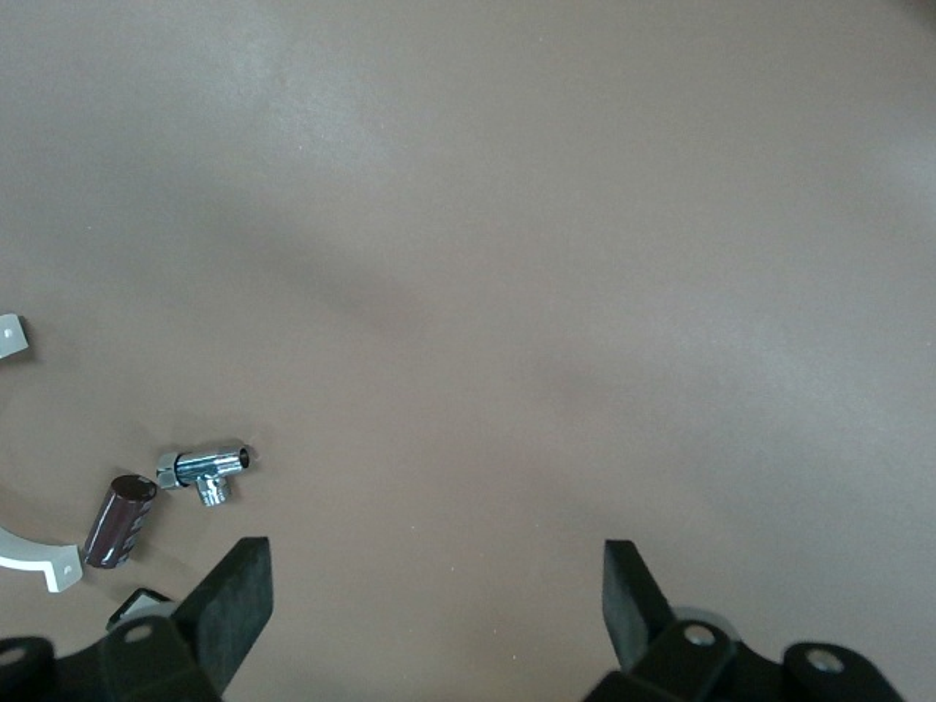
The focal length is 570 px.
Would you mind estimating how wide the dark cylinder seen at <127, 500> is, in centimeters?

2.7 centimeters

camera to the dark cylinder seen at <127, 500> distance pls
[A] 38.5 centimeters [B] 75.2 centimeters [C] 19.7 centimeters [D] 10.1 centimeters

A

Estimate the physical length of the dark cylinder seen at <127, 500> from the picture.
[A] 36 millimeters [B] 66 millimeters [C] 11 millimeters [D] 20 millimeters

B

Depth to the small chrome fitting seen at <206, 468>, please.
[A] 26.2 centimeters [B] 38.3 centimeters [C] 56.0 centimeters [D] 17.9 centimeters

B

